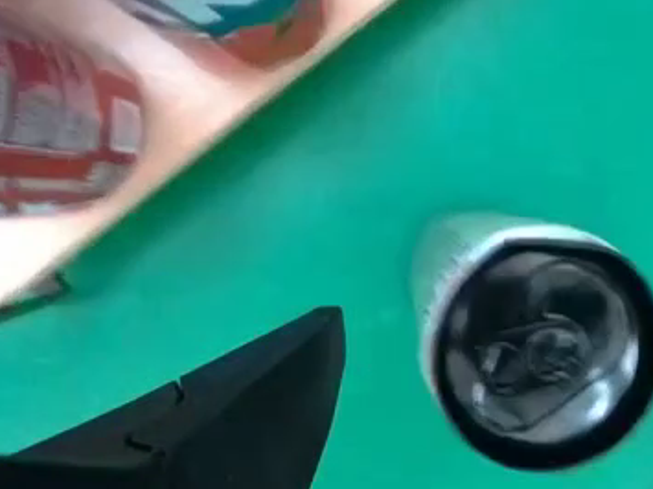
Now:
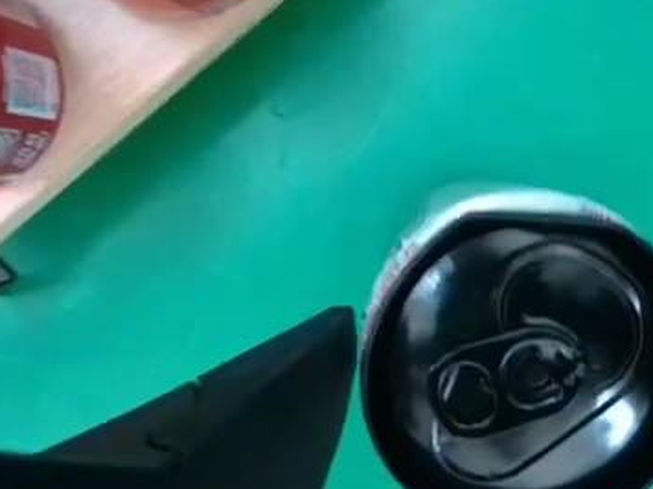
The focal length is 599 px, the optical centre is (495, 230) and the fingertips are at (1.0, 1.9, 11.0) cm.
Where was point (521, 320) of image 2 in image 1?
[542, 315]
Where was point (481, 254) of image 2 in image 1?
[514, 268]
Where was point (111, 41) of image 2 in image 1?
[181, 89]
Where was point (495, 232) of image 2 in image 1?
[517, 253]
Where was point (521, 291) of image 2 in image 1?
[541, 295]
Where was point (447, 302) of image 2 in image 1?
[491, 301]
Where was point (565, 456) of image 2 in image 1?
[562, 413]
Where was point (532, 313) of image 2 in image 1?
[549, 310]
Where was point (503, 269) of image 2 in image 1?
[529, 279]
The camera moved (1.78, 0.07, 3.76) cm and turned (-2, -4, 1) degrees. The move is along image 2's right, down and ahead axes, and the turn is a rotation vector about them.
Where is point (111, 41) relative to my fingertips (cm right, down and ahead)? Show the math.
Same point in image 1: (181, 89)
Lens distortion: small
With the camera's turn undone = (181, 89) rotated by (2, 4, -1) degrees = (228, 77)
Shift in x = 228 - 111 = 117 px
Pixels from centre = 228 - 495 = -267 px
Depth = (focal length × move right - pixels from centre × move ahead) / shift = (599 × 1.78 - (-267) × 3.76) / 117 = (1066.22 - (-1003.92)) / 117 = 2070.14 / 117 = 17.7 cm
Right of the camera ≈ -11.5 cm
Down from the camera ≈ -5.7 cm
From the fingertips = (right, down, depth) - fingertips = (-11.5, -5.7, 17.7) - (1.0, 1.9, 11.0) = (-12.5, -7.6, 6.7) cm
Between the fingers? no
